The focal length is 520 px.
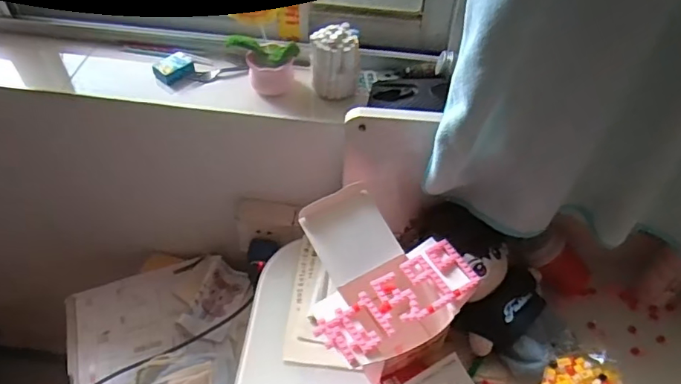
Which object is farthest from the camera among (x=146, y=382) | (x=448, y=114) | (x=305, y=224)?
(x=146, y=382)

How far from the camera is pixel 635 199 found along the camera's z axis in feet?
1.79

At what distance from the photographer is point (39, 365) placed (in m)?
1.31

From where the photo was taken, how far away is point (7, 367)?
4.136 feet

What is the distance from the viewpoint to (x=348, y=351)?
0.50m

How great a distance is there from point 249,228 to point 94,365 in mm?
304

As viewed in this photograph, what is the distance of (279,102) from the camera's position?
2.139ft

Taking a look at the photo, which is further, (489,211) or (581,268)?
(581,268)

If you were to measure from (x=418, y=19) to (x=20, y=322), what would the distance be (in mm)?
1127

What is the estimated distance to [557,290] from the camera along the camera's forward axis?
65.3 cm

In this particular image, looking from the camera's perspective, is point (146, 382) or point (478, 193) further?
point (146, 382)

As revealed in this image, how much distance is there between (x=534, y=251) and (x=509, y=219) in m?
0.10

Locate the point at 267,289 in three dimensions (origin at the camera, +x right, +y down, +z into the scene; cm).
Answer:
(-9.2, 12.2, 65.2)

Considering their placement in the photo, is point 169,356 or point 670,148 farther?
point 169,356

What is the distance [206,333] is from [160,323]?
0.08 metres

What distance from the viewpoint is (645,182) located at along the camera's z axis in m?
0.54

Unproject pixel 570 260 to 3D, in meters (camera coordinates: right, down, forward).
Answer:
(0.286, 0.085, 0.642)

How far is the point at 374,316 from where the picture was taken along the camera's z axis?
20.66 inches

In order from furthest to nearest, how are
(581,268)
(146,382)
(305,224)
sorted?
(146,382) > (581,268) > (305,224)

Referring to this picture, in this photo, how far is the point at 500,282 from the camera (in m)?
0.58

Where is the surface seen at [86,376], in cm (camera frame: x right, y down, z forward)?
(-36.5, 26.5, 74.2)

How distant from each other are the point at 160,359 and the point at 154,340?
0.222 ft

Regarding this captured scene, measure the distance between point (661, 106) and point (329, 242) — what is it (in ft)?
1.19
